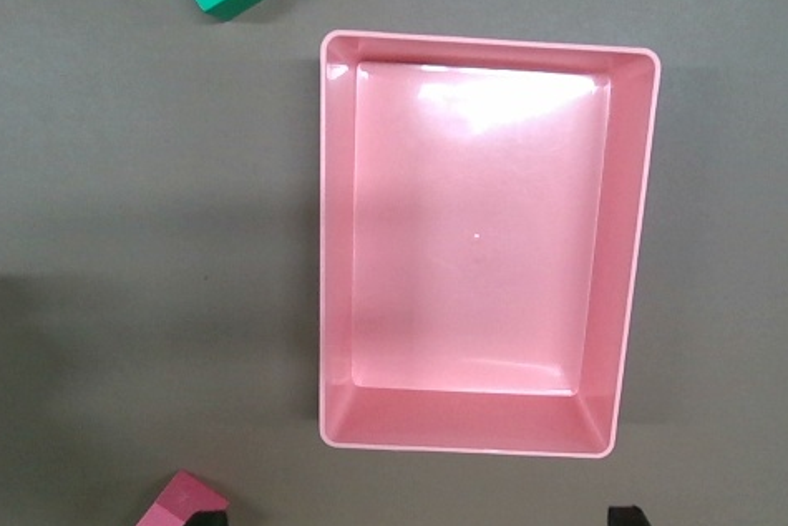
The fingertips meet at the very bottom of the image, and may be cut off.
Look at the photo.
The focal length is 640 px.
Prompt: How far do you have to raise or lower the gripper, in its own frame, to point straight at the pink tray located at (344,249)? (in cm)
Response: Up by 4.3 cm

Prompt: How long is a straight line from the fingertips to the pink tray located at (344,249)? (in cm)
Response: Approx. 40.6 cm

